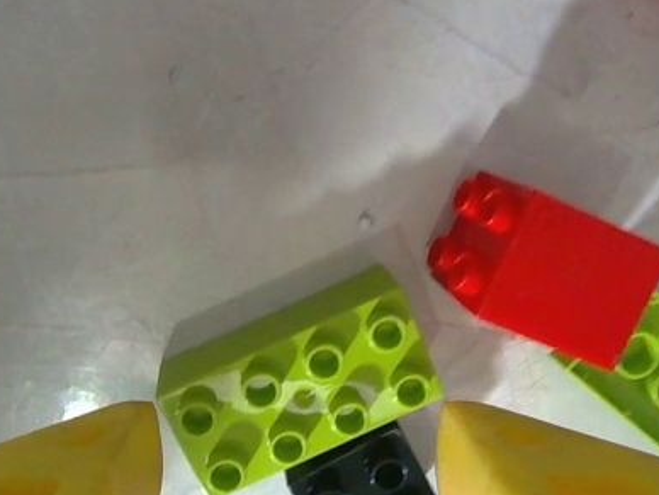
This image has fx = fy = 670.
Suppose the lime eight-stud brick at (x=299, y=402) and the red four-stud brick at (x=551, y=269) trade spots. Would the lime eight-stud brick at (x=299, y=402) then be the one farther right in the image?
yes
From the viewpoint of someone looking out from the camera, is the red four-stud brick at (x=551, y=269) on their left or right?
right
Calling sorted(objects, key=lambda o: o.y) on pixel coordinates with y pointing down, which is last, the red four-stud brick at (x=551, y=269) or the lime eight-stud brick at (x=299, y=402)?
the lime eight-stud brick
